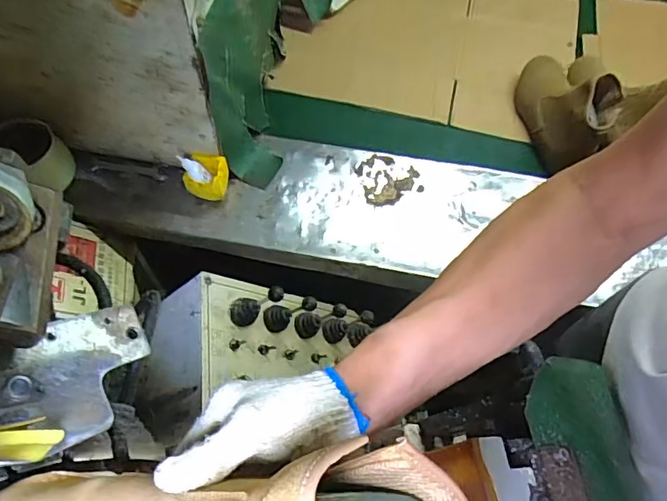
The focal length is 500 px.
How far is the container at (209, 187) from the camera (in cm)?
85.9
